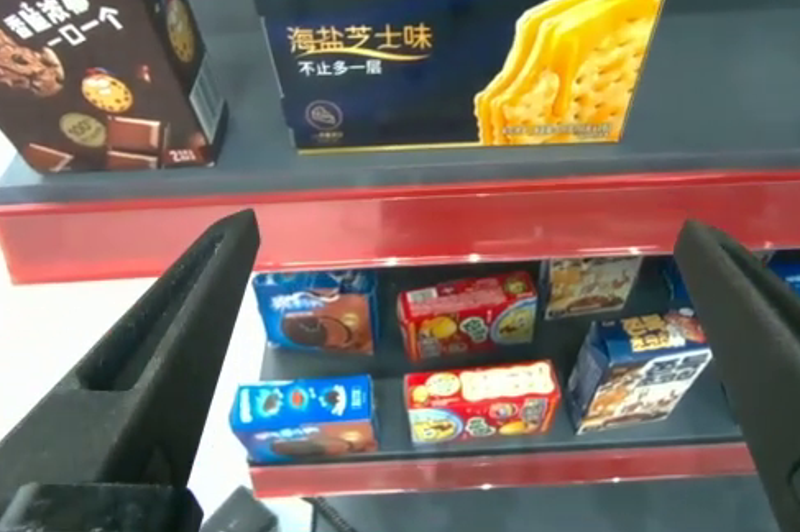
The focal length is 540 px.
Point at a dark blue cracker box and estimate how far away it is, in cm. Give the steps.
Pixel: (301, 421)
Endpoints: (230, 424), (373, 416)
Size in pixels = √((373 - 230)² + (424 - 416)²) = 143 px
True size ≈ 13.6 cm
Depth = focal length × true size / size in pixels = 540 × 13.6 / 143 = 51.4 cm
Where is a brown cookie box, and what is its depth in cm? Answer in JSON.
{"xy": [68, 41], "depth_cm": 20.5}
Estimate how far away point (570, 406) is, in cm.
57.2
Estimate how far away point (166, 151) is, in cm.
24.9
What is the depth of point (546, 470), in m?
0.569
